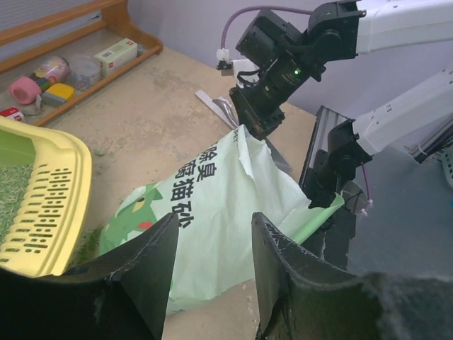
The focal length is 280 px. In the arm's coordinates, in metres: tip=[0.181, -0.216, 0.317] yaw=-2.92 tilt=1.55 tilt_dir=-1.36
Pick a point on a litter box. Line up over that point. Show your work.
Litter box: at (39, 244)
Where the gripper would land: (182, 302)
Error right in the image ~ -0.162 m
Error up in the image ~ 0.065 m
Image right, in the arm's axes = (cos(yaw), sin(yaw)) = (cos(-2.92), sin(-2.92)) = (-0.976, -0.220)
Image up, in the arm's axes = (-sin(yaw), cos(yaw)) = (0.220, -0.976)
Move = error right * image right + error up * image up = -0.162 * (-0.976, -0.220) + 0.065 * (0.220, -0.976) = (0.172, -0.028) m
Target = tip + move = (0.181, -0.216) + (0.172, -0.028) = (0.353, -0.244) m
Length of the move = sqrt(0.172**2 + (-0.028)**2) = 0.174 m
Lined up before moving (within 0.02 m)? 0.174 >= 0.02, so no
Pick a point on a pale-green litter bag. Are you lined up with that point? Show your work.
Pale-green litter bag: at (233, 180)
Where the gripper would land: (182, 302)
Error right in the image ~ 0.033 m
Error up in the image ~ 0.096 m
Image right, in the arm's axes = (cos(yaw), sin(yaw)) = (cos(-2.92), sin(-2.92)) = (-0.976, -0.220)
Image up, in the arm's axes = (-sin(yaw), cos(yaw)) = (0.220, -0.976)
Move = error right * image right + error up * image up = 0.033 * (-0.976, -0.220) + 0.096 * (0.220, -0.976) = (-0.011, -0.101) m
Target = tip + move = (0.181, -0.216) + (-0.011, -0.101) = (0.170, -0.317) m
Length of the move = sqrt((-0.011)**2 + (-0.101)**2) = 0.102 m
Lined up (within 0.02 m)? 0.102 >= 0.02, so no
